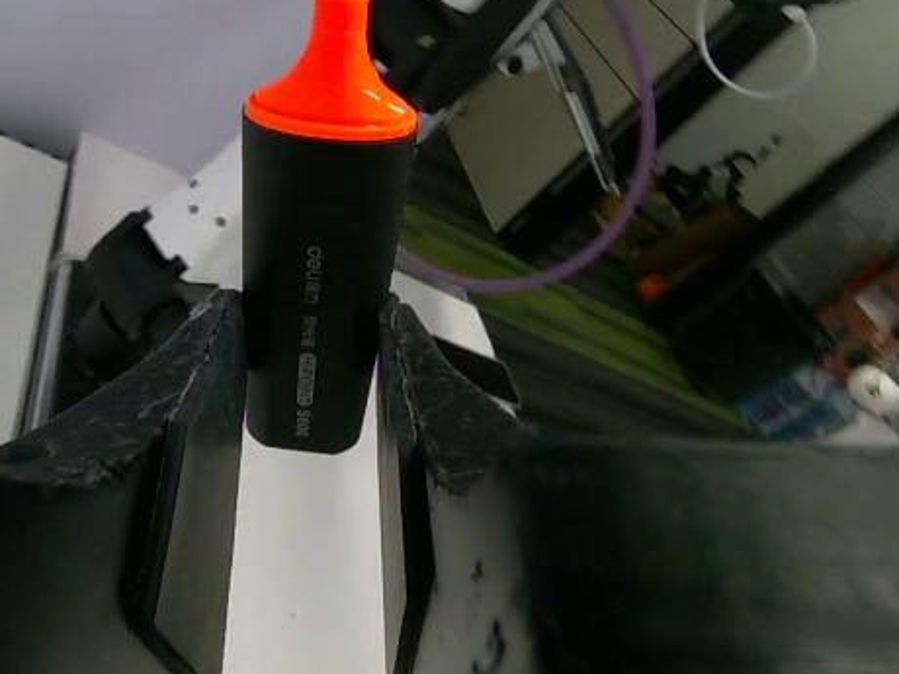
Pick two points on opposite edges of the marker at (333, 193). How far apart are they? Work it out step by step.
Physical span ≈ 2.7 cm
Edges: (244, 192), (404, 195)
Span in pixels = √((404 − 244)² + (195 − 192)²) = 160 px
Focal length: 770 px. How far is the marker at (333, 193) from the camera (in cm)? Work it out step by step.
Depth = focal length × physical span / span in pixels = 770 × 2.7 / 160 = 13.0 cm
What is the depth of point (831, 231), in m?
3.741
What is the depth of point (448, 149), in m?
4.017
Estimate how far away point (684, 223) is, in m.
4.286
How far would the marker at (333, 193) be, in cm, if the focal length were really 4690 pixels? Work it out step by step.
Depth = focal length × physical span / span in pixels = 4690 × 2.7 / 160 = 79.1 cm
